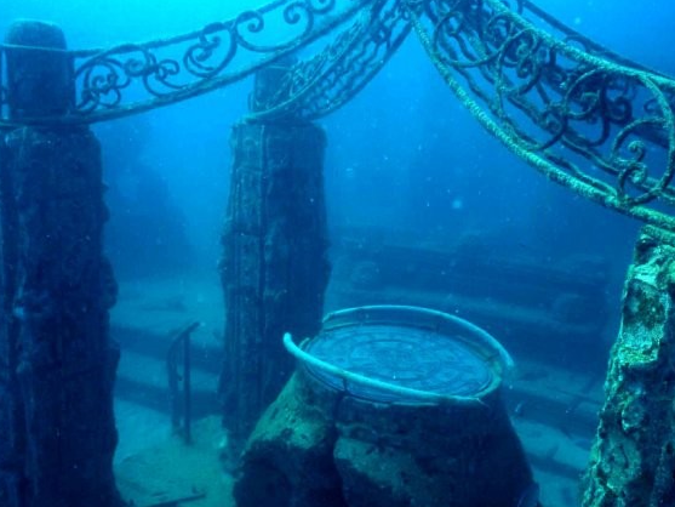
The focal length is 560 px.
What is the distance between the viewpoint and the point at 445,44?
3986 mm

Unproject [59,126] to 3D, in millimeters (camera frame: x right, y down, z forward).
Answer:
(-2219, -1013, 4499)

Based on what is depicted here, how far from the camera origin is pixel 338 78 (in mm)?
5738

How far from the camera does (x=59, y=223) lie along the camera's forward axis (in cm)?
455

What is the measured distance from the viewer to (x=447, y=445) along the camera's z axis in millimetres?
4668

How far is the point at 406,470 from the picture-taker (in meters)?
4.63

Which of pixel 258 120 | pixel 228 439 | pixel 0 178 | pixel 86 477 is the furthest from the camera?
pixel 228 439

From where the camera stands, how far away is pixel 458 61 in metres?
3.82

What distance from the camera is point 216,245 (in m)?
27.4

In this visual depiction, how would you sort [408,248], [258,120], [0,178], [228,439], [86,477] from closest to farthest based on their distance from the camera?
[0,178]
[86,477]
[258,120]
[228,439]
[408,248]

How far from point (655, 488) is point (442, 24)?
10.6 ft

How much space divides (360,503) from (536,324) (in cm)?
1057

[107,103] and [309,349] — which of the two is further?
[309,349]

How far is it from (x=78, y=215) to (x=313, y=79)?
102 inches

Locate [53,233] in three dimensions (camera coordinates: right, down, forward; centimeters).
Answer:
(-228, -16, 453)

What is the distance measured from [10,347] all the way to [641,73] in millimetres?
4845

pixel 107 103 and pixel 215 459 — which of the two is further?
pixel 215 459

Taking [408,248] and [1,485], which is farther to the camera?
[408,248]

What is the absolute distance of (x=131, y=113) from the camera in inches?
182

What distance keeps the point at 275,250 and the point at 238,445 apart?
2.67 metres

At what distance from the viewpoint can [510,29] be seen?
3.49m

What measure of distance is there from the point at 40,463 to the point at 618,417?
15.3 feet

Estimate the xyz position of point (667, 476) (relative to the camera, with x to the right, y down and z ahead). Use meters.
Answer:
(1.11, 0.75, 1.85)
